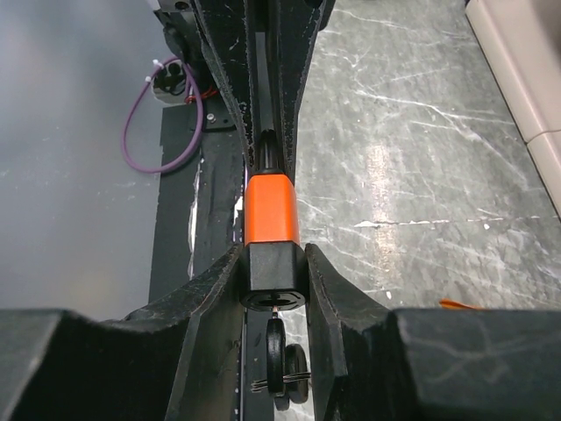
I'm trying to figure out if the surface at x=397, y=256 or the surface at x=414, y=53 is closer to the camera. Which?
The surface at x=397, y=256.

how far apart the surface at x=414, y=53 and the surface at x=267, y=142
45.8 centimetres.

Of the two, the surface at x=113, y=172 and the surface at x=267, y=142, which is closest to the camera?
The surface at x=267, y=142.

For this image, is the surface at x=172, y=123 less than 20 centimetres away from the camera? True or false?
False.

